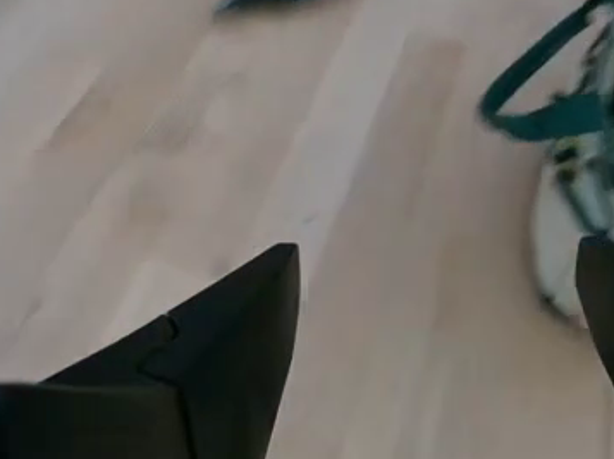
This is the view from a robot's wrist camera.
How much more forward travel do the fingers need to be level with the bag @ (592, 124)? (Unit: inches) 5.4 inches
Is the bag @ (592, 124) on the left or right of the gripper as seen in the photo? right
